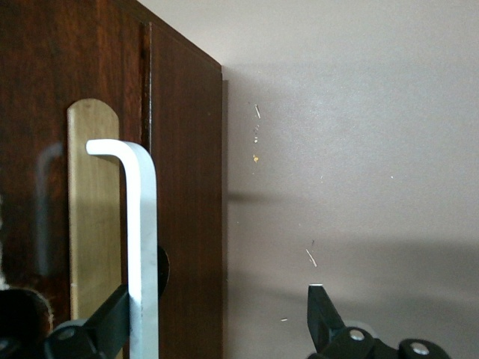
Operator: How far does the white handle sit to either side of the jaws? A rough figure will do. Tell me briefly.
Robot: Estimate: 40 mm left.
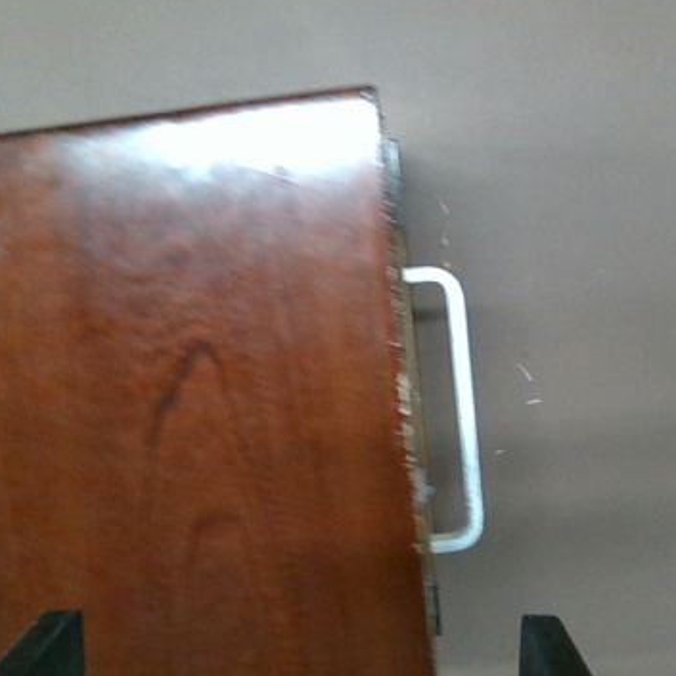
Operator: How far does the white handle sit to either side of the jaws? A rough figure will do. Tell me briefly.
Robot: Estimate: 96 mm right.
